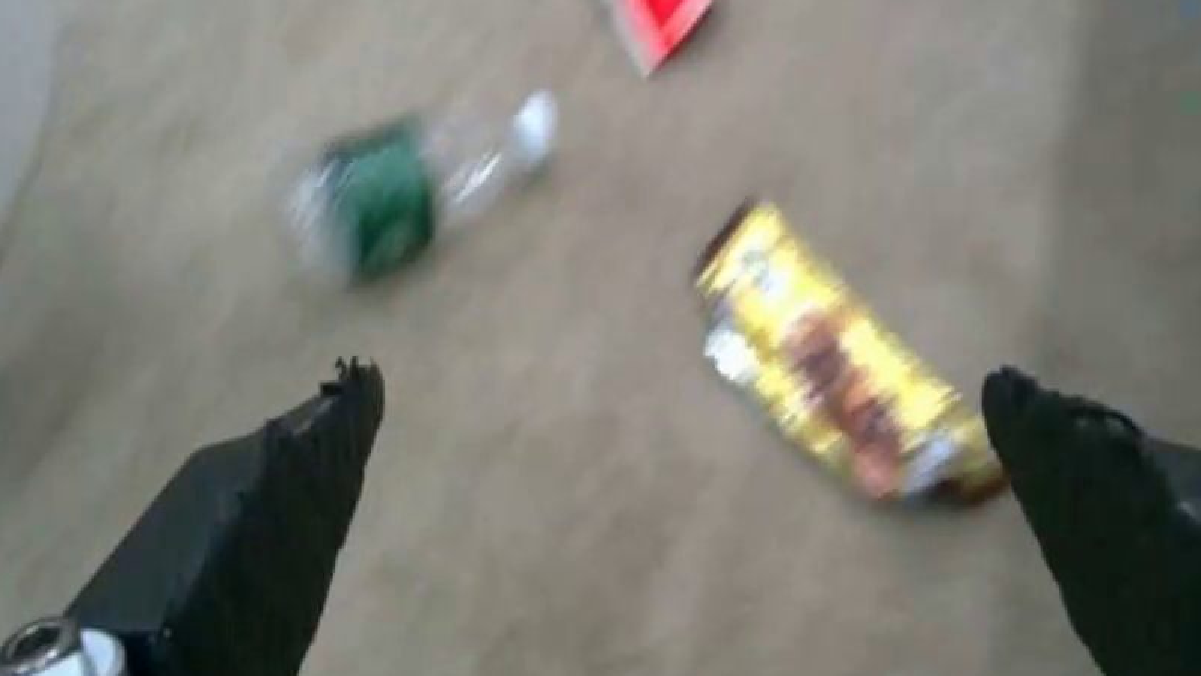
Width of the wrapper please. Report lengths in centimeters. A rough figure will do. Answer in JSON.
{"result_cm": 8}

